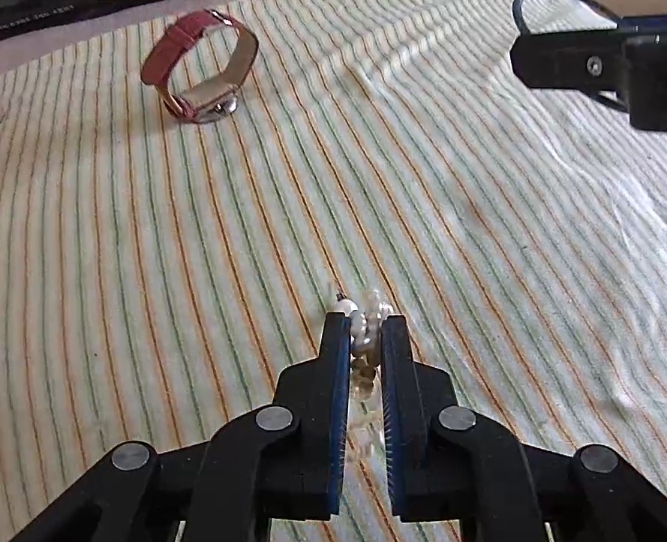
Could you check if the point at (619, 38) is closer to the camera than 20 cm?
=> yes
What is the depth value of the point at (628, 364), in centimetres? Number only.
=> 16.9
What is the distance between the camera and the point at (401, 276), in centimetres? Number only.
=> 18.8
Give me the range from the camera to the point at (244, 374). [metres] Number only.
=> 0.163
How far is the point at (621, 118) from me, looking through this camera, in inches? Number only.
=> 10.1
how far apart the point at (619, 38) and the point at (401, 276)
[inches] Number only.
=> 4.8
